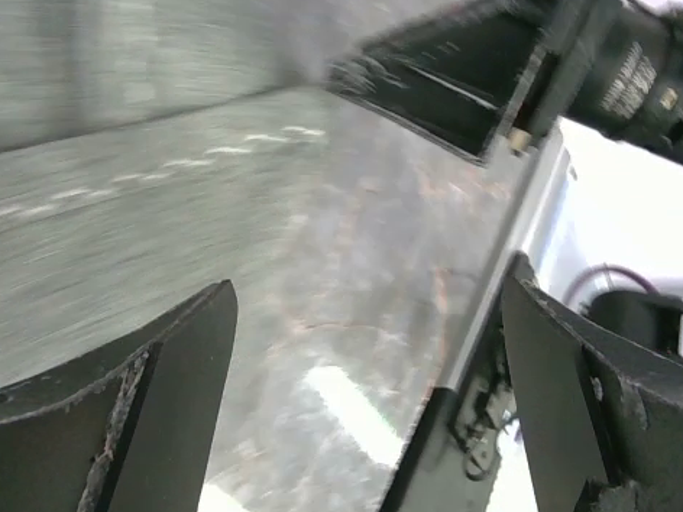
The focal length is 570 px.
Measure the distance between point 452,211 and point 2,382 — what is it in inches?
13.20

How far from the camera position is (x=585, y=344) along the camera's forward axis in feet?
0.319

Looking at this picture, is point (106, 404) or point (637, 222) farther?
point (637, 222)

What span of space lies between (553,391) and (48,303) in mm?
188

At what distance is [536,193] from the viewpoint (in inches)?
23.42

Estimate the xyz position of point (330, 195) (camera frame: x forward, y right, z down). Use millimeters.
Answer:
(344, -6, -37)

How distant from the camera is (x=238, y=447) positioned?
11.33 inches

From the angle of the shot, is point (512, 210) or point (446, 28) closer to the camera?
point (446, 28)

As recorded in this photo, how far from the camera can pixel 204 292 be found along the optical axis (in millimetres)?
138

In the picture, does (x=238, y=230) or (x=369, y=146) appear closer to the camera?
(x=238, y=230)

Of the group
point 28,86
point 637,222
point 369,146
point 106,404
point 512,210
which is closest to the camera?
point 106,404

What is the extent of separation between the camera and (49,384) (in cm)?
8.7

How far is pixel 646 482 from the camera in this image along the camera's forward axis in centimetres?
7.1

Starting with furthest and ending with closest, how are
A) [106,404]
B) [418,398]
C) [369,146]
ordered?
[418,398], [369,146], [106,404]

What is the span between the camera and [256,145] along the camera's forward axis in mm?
300

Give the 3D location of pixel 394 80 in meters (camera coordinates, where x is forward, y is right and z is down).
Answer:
(0.244, 0.023, -0.077)

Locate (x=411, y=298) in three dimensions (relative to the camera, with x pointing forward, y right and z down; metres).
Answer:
(0.408, 0.051, 0.030)

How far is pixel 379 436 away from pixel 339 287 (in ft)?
0.348

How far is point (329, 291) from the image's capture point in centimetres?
34.2

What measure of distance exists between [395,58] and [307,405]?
0.194 m

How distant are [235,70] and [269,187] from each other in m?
0.063

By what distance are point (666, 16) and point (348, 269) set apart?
216 mm

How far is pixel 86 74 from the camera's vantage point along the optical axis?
23.1 cm
